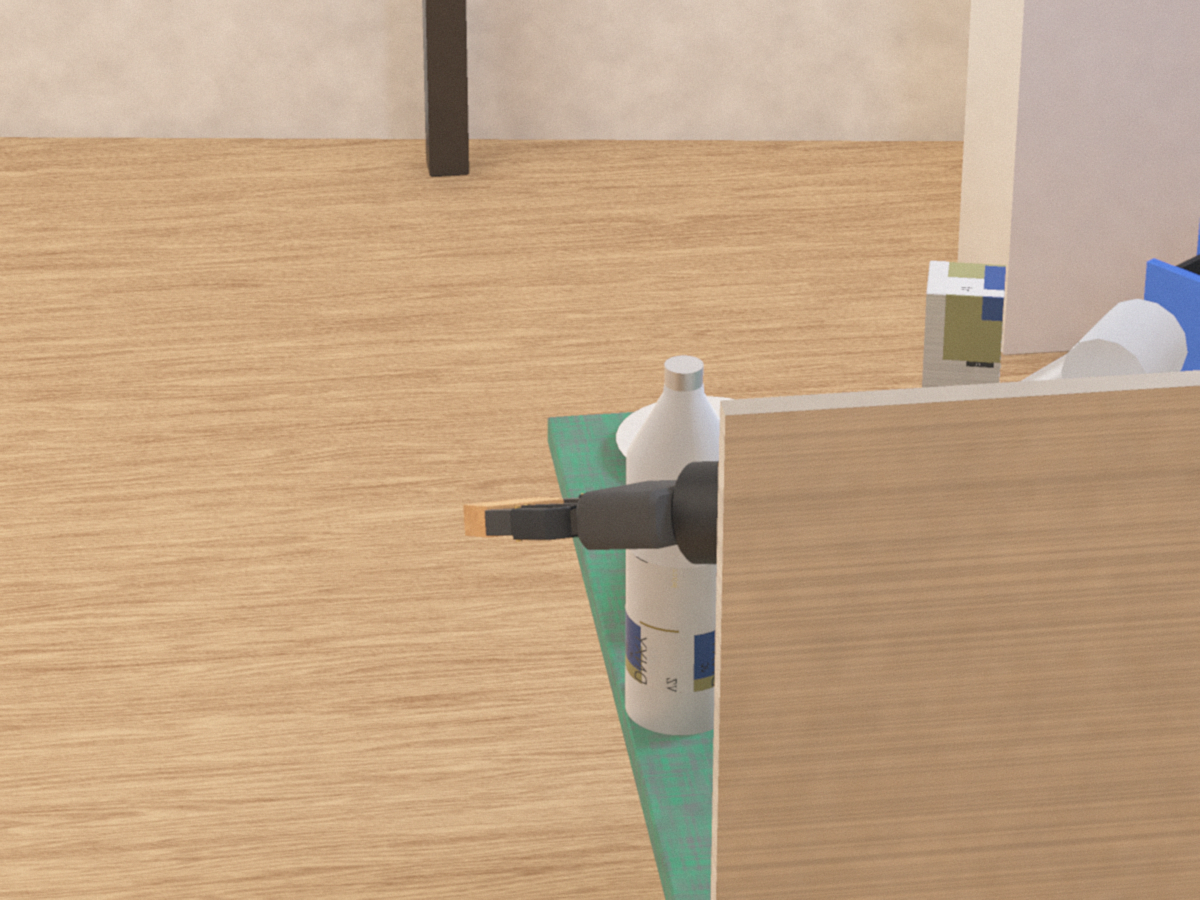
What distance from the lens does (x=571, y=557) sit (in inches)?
175.24

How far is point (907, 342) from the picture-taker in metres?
4.96

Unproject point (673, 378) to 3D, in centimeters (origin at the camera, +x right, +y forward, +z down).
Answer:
(5.6, 283.5, -5.5)

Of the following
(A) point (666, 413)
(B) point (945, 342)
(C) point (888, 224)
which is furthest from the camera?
(C) point (888, 224)

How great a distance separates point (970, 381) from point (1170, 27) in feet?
5.22

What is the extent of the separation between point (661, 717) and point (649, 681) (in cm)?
3.3

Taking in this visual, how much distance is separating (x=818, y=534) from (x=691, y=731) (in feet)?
2.11

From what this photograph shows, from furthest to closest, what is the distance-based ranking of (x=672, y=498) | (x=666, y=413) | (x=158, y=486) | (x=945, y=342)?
1. (x=158, y=486)
2. (x=945, y=342)
3. (x=666, y=413)
4. (x=672, y=498)

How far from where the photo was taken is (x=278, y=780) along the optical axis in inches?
158.52

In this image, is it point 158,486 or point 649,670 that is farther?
point 158,486

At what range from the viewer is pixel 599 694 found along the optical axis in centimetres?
418.1

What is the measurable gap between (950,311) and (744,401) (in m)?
0.95

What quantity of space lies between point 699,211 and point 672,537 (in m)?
2.71

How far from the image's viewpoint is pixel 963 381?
3.26m

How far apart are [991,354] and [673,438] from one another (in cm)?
49.8

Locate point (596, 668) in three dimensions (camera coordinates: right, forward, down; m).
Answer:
(-0.004, 4.229, 0.250)

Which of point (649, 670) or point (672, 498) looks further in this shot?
point (649, 670)

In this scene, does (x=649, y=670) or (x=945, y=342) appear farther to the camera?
(x=945, y=342)

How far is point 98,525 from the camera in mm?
4519

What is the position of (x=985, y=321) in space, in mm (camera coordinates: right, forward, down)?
(337, 3228, -112)

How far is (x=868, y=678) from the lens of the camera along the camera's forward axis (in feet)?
7.86

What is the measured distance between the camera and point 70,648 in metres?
4.27

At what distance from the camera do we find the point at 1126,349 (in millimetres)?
2382
